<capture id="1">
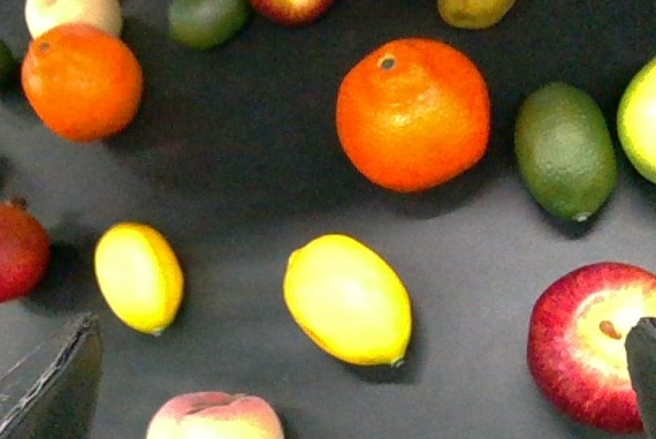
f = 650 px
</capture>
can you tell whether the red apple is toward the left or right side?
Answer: right
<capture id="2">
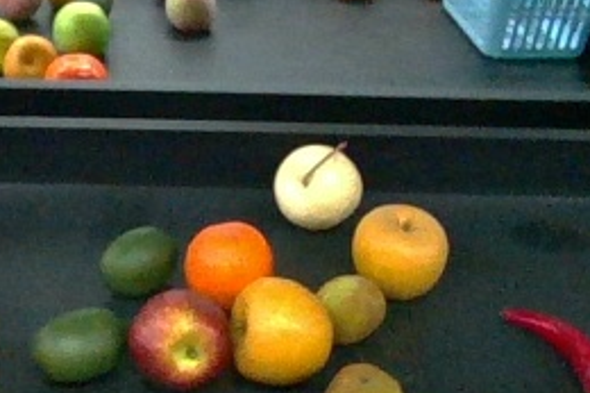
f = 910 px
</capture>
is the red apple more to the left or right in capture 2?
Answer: left
